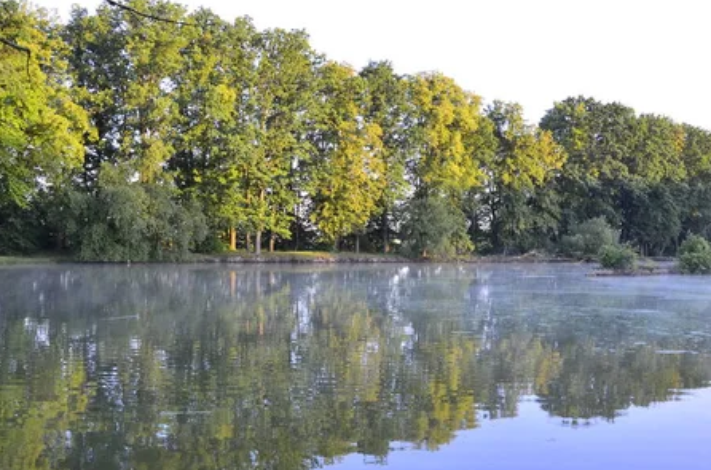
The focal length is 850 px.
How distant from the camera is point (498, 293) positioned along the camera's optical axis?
857 inches

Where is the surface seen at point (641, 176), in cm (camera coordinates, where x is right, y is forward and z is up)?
(2171, 6432, 447)

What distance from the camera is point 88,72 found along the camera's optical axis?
42.8 m

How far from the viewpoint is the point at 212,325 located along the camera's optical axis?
13127mm

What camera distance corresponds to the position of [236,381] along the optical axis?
825 centimetres

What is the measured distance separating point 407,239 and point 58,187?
21.2 metres

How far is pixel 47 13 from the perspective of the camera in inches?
1540

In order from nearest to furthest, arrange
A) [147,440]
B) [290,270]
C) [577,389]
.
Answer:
[147,440], [577,389], [290,270]

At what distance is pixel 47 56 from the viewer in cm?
3828

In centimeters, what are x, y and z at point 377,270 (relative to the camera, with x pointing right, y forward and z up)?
(97, 3834, -158)

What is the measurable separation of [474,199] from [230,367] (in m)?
50.6

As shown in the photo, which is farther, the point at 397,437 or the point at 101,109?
the point at 101,109

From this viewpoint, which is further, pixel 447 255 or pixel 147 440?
pixel 447 255

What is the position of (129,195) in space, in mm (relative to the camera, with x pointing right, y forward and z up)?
(-10158, 38648, 1789)

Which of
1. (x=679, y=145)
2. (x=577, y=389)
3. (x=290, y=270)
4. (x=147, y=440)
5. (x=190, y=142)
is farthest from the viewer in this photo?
(x=679, y=145)

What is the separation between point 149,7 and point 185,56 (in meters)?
4.33

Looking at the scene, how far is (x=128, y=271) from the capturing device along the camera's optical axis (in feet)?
104

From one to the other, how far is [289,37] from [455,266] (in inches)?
632

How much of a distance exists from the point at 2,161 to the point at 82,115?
14.8 feet

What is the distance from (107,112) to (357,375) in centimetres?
3809

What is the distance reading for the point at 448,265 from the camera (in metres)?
47.4

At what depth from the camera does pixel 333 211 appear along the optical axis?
50.9 m

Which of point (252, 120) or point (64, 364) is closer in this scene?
point (64, 364)
